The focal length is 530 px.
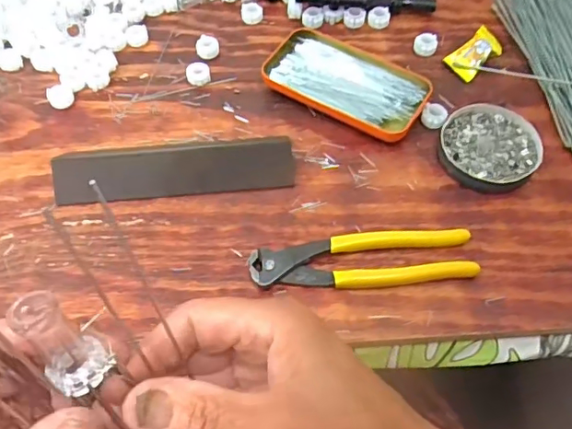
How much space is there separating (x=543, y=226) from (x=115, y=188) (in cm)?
34.7

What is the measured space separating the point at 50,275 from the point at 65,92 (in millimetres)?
184

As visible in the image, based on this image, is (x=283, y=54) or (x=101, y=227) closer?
(x=101, y=227)

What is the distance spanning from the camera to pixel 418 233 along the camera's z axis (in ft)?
1.361

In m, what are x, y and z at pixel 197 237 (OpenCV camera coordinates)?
(-0.070, 0.019, 0.423)

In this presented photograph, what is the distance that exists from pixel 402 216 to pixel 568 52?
24.5cm

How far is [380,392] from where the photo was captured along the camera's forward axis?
22.4cm

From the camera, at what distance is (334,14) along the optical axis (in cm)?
54.1

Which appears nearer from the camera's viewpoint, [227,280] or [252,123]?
[227,280]

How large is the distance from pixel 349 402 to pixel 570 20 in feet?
1.564

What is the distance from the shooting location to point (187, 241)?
42.1 cm

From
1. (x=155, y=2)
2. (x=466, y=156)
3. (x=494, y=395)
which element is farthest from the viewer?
(x=494, y=395)

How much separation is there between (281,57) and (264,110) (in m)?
0.057

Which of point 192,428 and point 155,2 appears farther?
point 155,2

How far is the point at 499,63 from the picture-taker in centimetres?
52.2

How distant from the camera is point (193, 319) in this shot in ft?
0.749

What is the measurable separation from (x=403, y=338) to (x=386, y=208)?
10.7cm

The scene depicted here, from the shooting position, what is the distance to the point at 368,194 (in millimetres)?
443

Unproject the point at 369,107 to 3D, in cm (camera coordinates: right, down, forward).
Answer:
(7.5, -9.6, 47.6)

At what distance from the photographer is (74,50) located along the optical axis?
521 millimetres

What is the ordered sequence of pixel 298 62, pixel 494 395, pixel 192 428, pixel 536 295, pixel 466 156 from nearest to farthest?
1. pixel 192 428
2. pixel 536 295
3. pixel 466 156
4. pixel 298 62
5. pixel 494 395

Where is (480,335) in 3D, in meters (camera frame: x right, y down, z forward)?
(0.140, 0.087, 0.384)

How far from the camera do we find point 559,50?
0.510 meters
